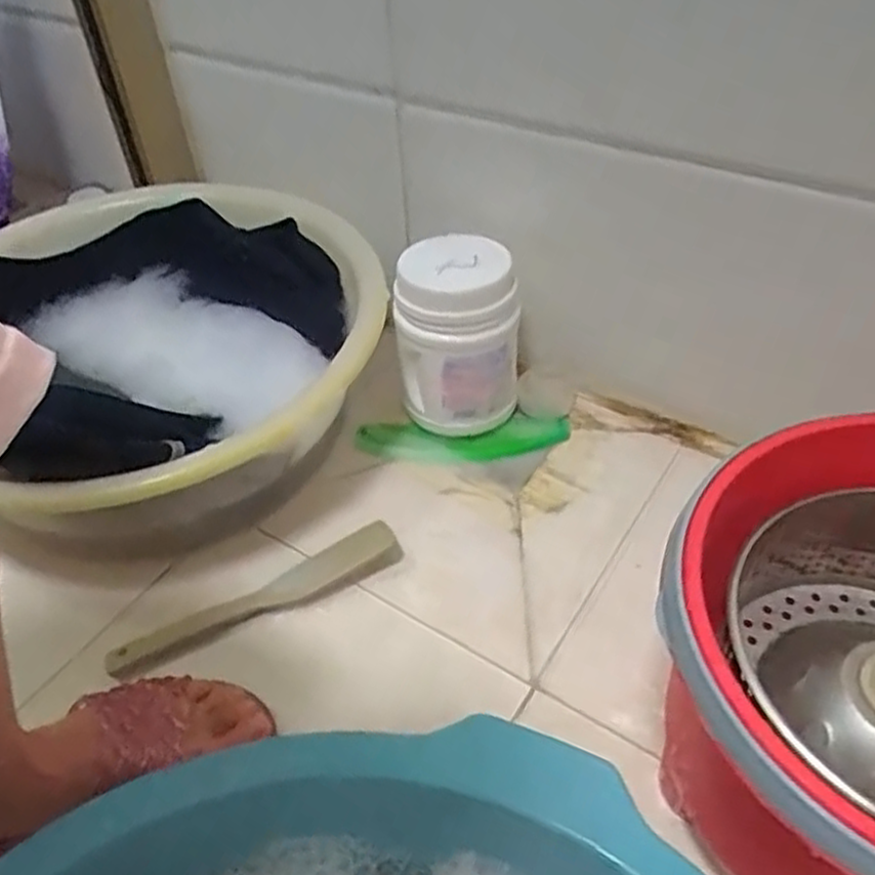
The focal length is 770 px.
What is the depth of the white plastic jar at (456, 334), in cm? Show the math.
Endpoints: (456, 233), (456, 436)
Actual size ≈ 18.5 cm
Size in pixels = 436 − 233 = 203 px
Distance from the camera = focal length × actual size ÷ size in pixels = 770 × 18.5 ÷ 203 = 70.2 cm
